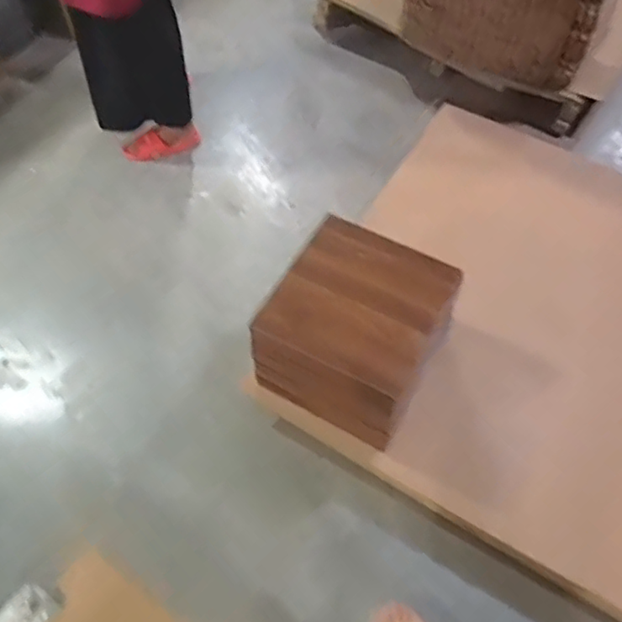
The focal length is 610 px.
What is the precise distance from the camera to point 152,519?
3.985 ft

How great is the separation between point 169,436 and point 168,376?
17.6 centimetres

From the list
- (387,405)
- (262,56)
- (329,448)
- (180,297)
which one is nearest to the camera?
(387,405)

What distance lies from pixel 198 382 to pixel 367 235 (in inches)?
20.24

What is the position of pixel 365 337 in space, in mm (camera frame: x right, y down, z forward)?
(105, 51, 1178)

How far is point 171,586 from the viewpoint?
3.795 ft

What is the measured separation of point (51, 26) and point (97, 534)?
1.863 m

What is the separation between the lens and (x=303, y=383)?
4.057 feet

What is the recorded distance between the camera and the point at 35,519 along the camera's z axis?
4.383 ft

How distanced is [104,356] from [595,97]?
178.9 cm

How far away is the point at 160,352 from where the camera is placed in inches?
59.35

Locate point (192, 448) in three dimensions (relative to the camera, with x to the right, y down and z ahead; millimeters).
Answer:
(-252, 293, 1295)

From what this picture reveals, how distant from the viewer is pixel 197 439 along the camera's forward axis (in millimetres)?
1310

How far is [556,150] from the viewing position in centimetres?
196.8

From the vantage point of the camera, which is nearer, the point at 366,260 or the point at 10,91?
the point at 366,260

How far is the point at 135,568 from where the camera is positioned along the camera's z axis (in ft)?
3.819

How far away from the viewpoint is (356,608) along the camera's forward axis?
46.88 inches

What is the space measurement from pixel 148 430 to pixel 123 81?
1005 millimetres

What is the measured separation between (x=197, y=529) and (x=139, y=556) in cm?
12.1

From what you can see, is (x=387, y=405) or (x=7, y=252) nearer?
(x=387, y=405)

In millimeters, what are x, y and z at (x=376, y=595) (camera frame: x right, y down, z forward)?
(131, 564, 1203)

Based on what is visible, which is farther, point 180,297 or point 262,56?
point 262,56

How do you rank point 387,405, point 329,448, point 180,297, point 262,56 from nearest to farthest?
point 387,405, point 329,448, point 180,297, point 262,56
